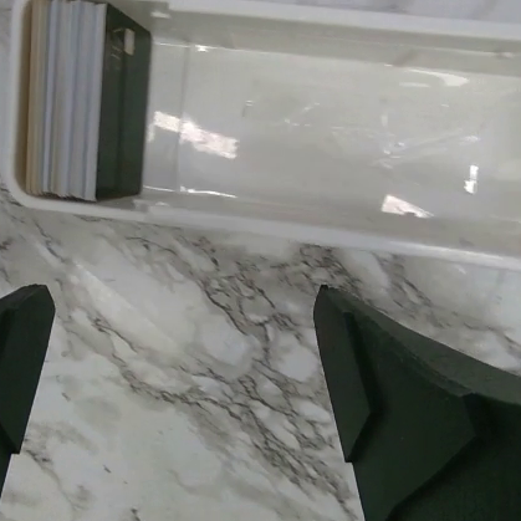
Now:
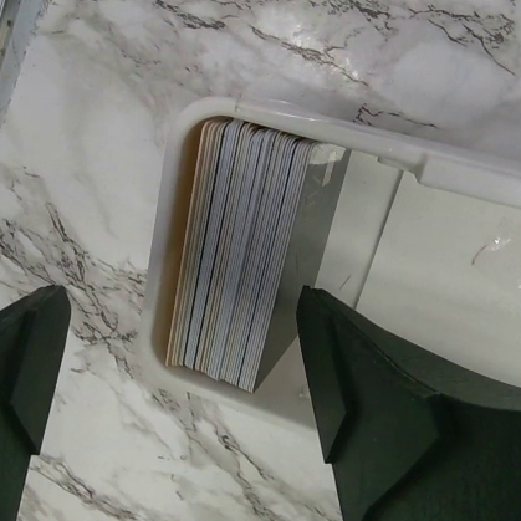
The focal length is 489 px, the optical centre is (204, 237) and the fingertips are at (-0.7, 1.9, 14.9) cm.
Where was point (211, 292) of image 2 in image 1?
[54, 127]
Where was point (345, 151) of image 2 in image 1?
[141, 26]
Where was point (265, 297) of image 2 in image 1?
[93, 126]
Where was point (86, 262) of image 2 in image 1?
out of view
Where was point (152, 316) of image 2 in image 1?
[12, 153]
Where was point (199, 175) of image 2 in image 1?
[35, 44]
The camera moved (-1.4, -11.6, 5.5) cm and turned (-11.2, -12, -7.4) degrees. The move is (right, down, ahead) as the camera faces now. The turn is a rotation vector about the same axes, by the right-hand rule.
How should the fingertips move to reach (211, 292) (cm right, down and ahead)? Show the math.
In image 1: (54, 127)
Lens distortion: small
Corrected for the turn = (54, 127) rotated by (11.2, 12, 7.4) degrees = (176, 14)
Parallax in y = 14 - 292 = -278 px
Pixels from centre = 14 - 237 = -223 px
Depth = (focal length × move down - pixels from centre × move ahead) / parallax = (489 × (-11.6) - (-223) × 5.5) / (-278) = (-5672.4 - (-1226.5)) / (-278) = -4445.9 / (-278) = 16.0 cm
Right of the camera = (x - centre x) × depth / focal length = (211 - 204) × 16.0 / 489 = 0.2 cm
Down from the camera = (y - centre y) × depth / focal length = (292 - 237) × 16.0 / 489 = 1.8 cm
Offset = (right, down, depth) - fingertips = (0.2, 1.8, 16.0) - (-0.7, 1.9, 14.9) = (0.9, -0.1, 1.1) cm
Between the fingers? maybe
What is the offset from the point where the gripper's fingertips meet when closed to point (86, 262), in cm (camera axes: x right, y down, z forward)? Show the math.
In image 1: out of view, so can't triangulate
Depth ≈ 24.3 cm
Right of the camera = (x - centre x) × depth / focal length = (86 - 204) × 24.3 / 489 = -5.9 cm
Down from the camera = (y - centre y) × depth / focal length = (262 - 237) × 24.3 / 489 = 1.2 cm
Offset = (right, down, depth) - fingertips = (-5.9, 1.2, 24.3) - (-0.7, 1.9, 14.9) = (-5.2, -0.7, 9.4) cm
Between the fingers? no
